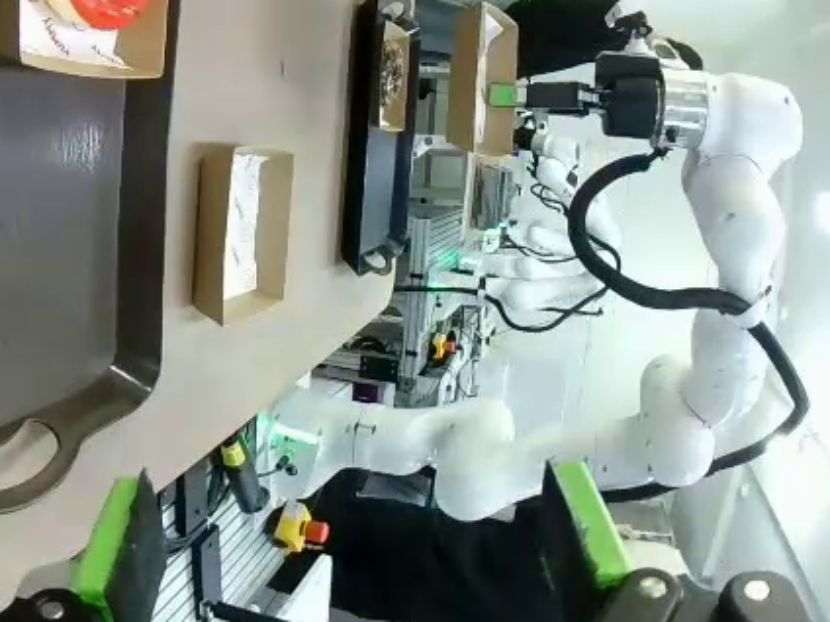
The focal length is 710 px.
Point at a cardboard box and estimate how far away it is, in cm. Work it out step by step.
Position in the image: (396, 38)
Endpoints: (388, 129), (395, 24)
Apparent span = sqrt((395 - 388)^2 + (129 - 24)^2) = 105 px
True span: about 15.0 cm
Depth = focal length * true span / apparent span = 710 * 15.0 / 105 = 101.4 cm
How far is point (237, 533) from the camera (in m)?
1.065
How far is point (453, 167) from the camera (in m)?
2.816
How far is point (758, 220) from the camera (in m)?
0.623
